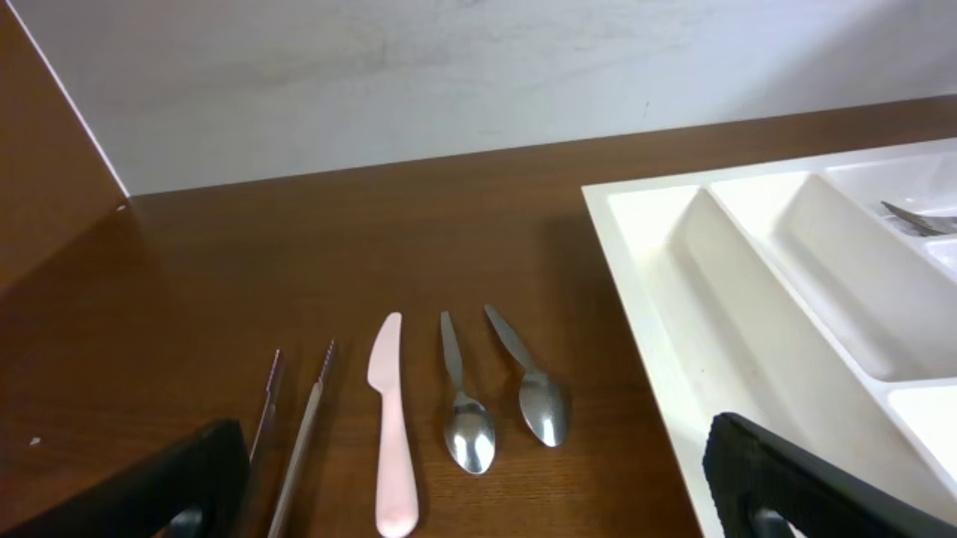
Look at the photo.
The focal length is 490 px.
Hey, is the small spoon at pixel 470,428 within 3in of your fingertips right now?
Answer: no
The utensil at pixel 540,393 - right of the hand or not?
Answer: yes
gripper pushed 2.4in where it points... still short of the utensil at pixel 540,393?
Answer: yes
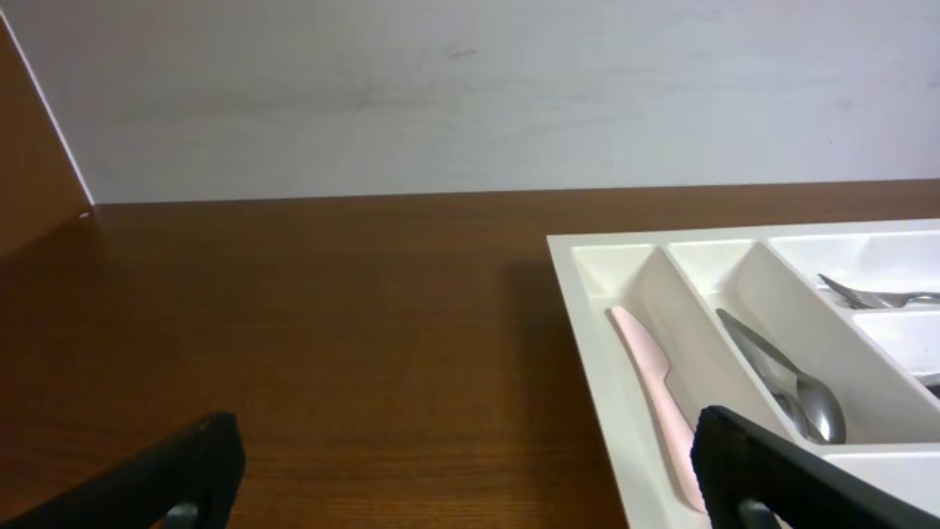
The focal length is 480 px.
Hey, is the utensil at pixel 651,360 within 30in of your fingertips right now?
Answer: yes
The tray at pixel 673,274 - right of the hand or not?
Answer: yes
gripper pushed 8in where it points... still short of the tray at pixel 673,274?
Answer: yes
